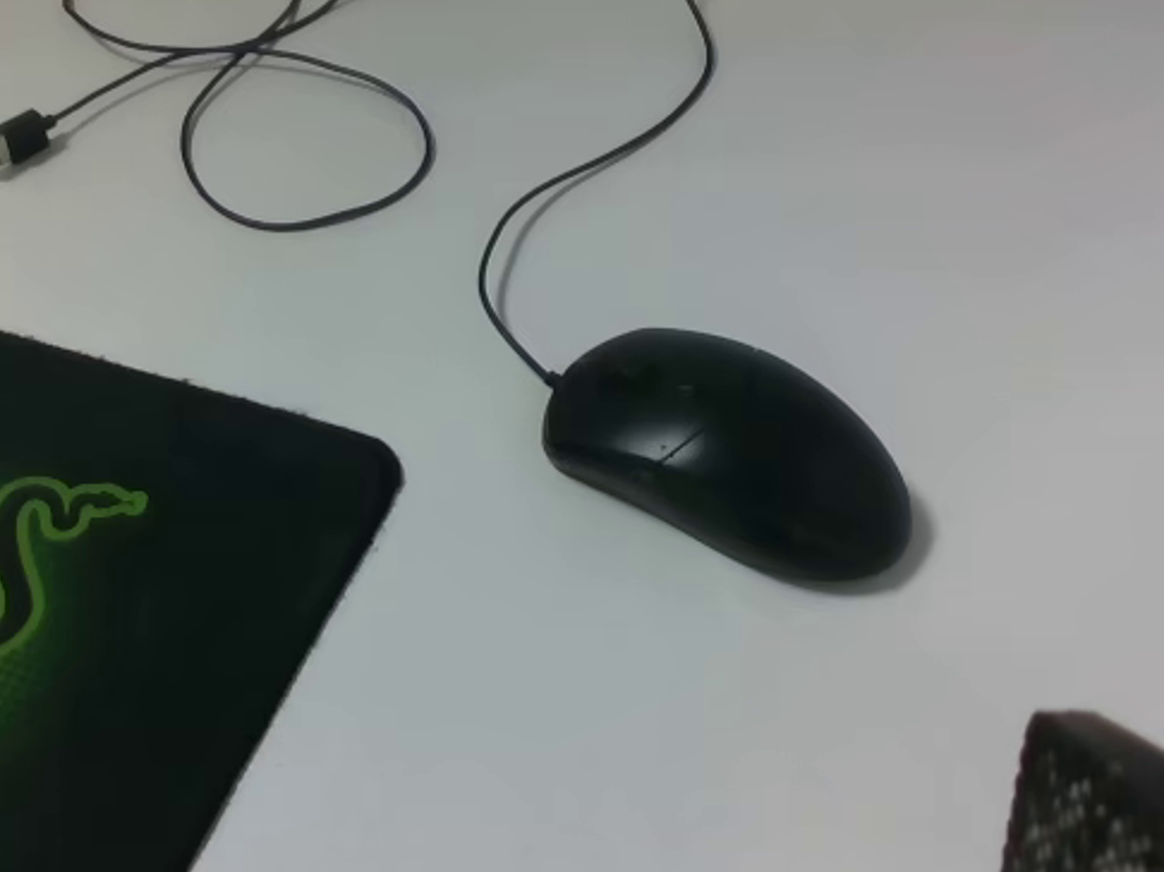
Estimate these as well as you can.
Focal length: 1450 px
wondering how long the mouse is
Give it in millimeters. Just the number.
110
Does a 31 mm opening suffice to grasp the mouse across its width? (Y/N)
N
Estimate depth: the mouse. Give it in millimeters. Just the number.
421
